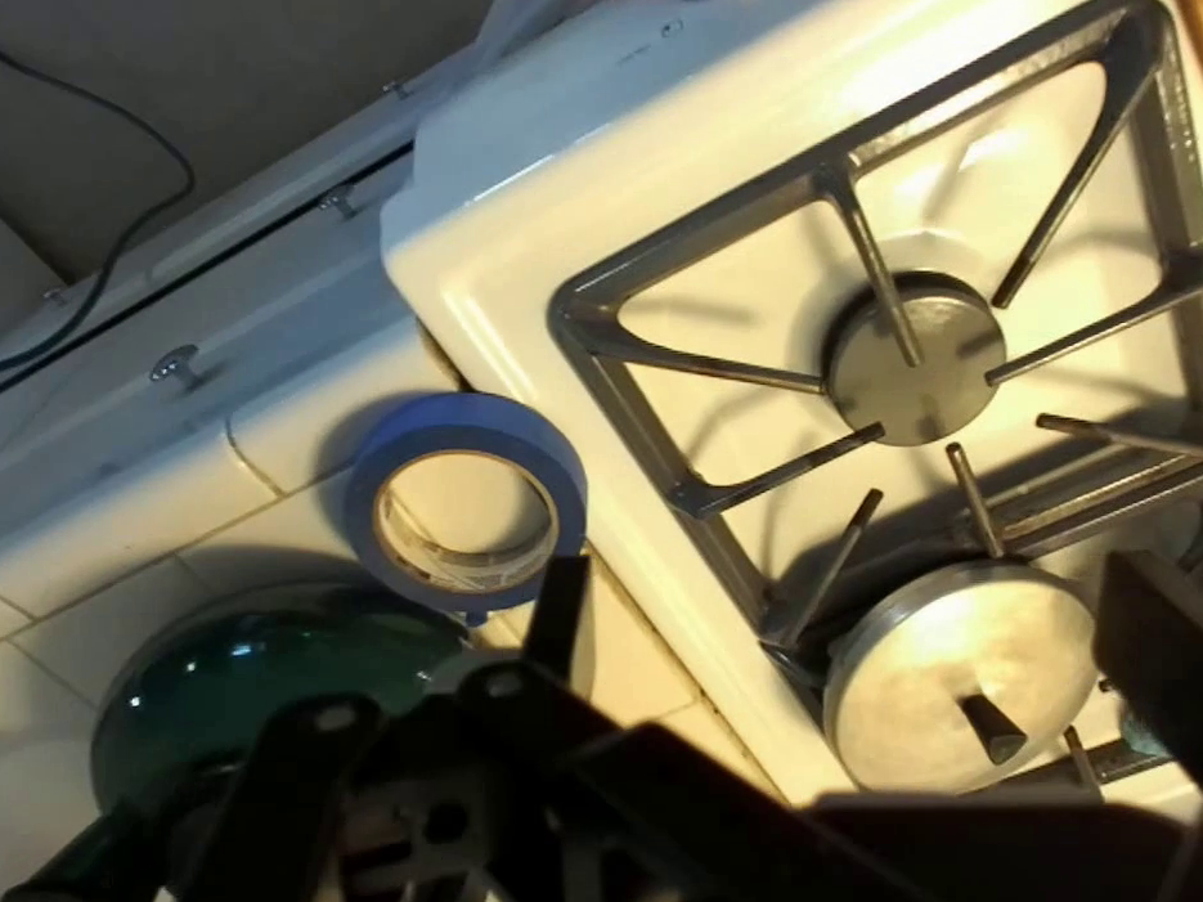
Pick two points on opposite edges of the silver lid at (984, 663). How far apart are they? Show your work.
True size ≈ 14.9 cm
Endpoints: (835, 752), (1086, 604)
Size in pixels = √((1086 − 835)² + (752 − 604)²) = 291 px
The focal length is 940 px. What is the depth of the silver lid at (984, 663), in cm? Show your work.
Distance from the camera = focal length × true size / size in pixels = 940 × 14.9 / 291 = 48.1 cm
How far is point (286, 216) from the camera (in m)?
0.883
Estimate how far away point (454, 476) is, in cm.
43.4
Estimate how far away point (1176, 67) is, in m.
0.357
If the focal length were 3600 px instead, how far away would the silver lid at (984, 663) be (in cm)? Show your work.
Distance from the camera = focal length × true size / size in pixels = 3600 × 14.9 / 291 = 184.3 cm
